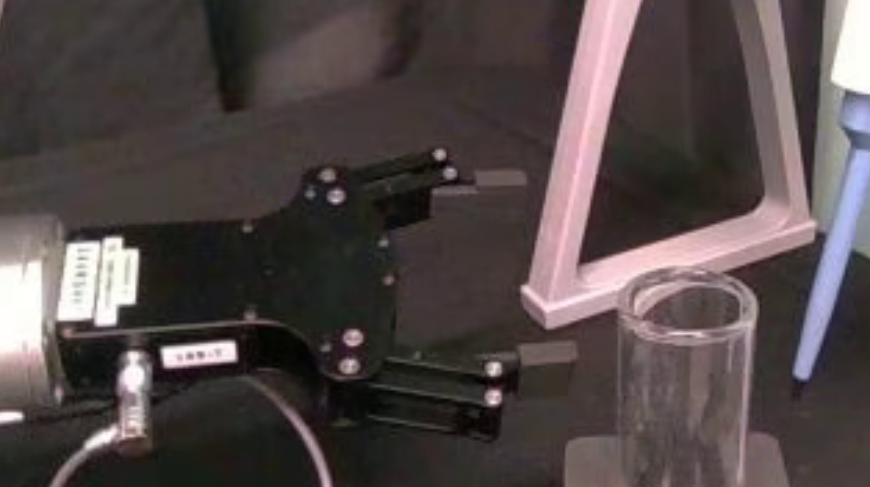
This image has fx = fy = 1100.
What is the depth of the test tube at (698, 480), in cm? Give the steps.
Actual size ≈ 1.5 cm
Edges: (624, 480), (741, 480)
Size in pixels = 741 - 624 = 117 px
Distance from the camera = focal length * actual size / size in pixels = 1100 * 1.5 / 117 = 14.1 cm
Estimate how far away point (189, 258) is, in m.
0.330
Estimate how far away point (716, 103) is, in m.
0.951
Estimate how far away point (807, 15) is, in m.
0.907
